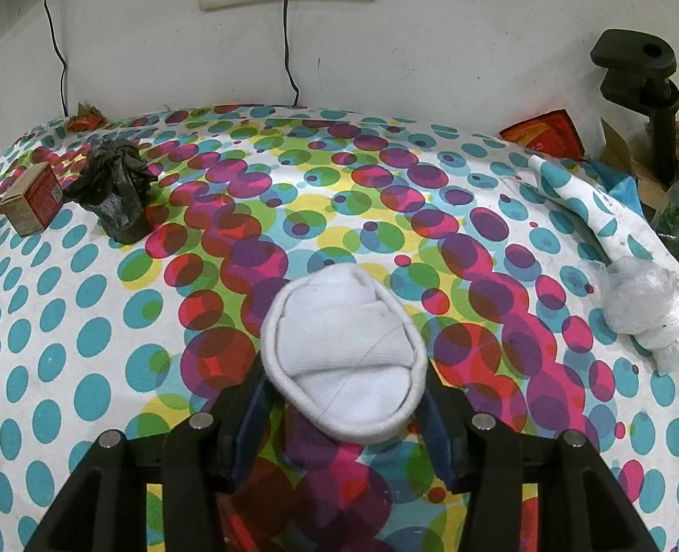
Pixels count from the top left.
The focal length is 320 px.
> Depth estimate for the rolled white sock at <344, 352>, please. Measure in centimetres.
around 9.0 cm
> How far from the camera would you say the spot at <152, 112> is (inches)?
around 12.4 in
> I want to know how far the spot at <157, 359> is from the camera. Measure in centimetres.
around 12.7 cm
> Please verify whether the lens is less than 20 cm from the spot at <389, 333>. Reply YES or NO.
YES
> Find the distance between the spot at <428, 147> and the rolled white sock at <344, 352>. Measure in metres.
around 0.213 m
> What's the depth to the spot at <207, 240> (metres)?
around 0.174 m
